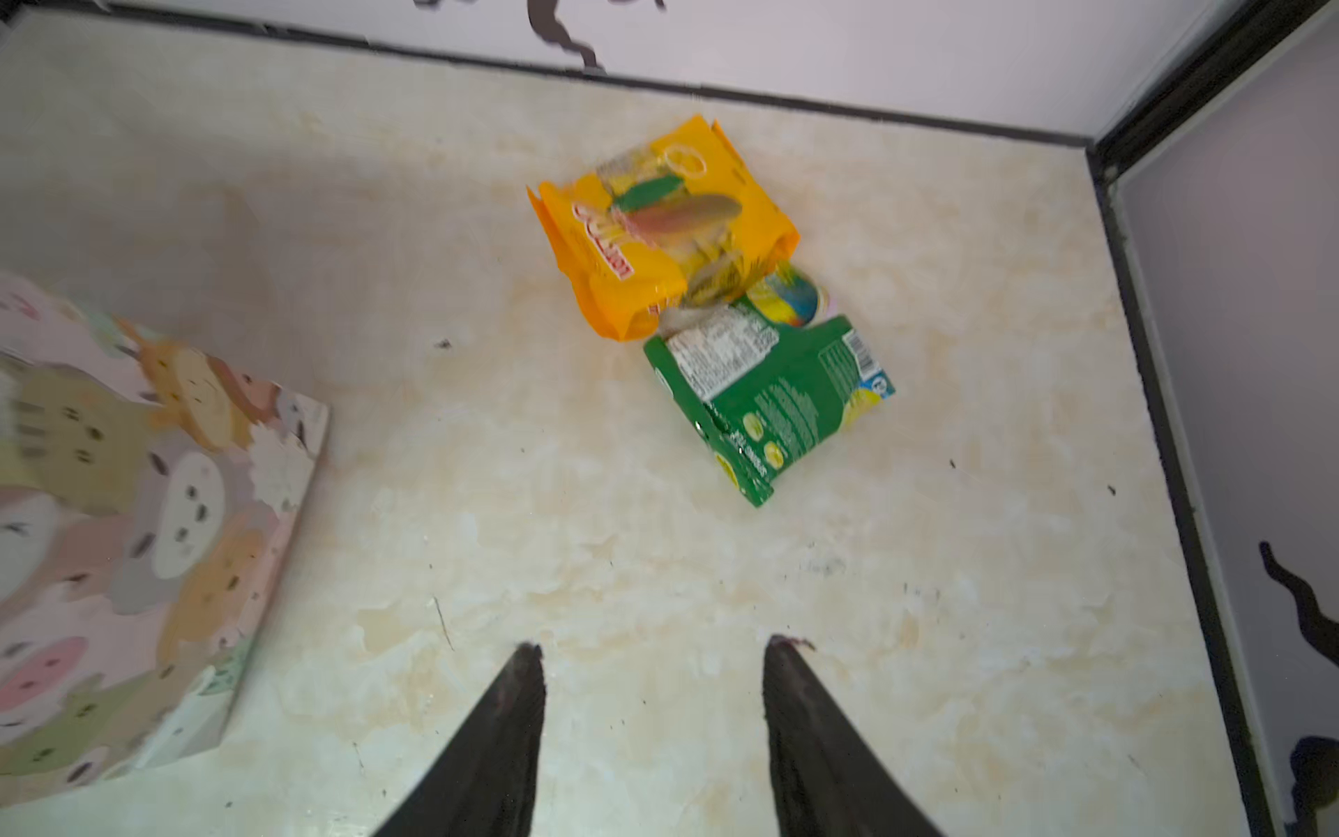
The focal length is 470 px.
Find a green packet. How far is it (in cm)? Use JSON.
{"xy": [769, 373], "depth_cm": 33.7}
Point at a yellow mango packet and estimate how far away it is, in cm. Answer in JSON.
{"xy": [667, 231], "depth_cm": 34.0}
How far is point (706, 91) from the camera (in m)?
0.500
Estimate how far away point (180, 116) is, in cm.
44.8
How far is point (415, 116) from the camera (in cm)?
45.7
